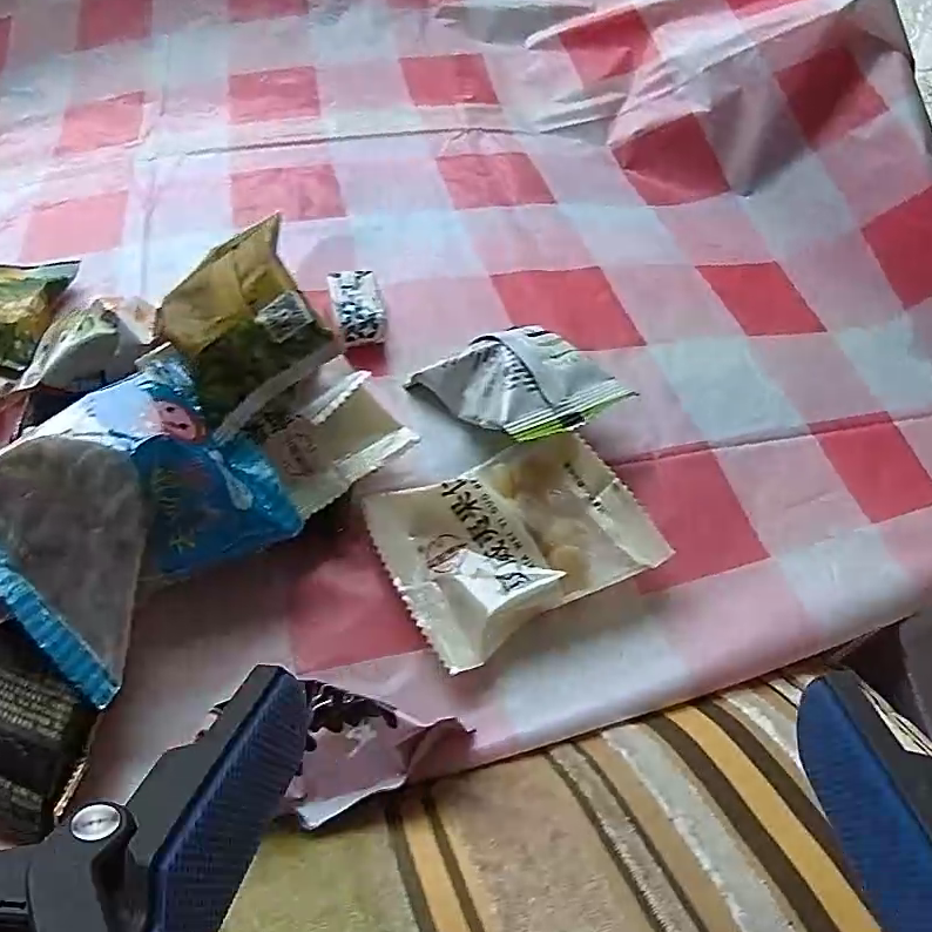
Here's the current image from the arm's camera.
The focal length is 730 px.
Q: Which side of the frame, left or right, would you cut away to lose the olive-green packet at [238, 313] while keeping the nut packet at [532, 531]?
A: left
Q: If someone at the camera is told to take the leftmost of the two, which do they pick, the olive-green packet at [238, 313] or the nut packet at [532, 531]?
A: the olive-green packet
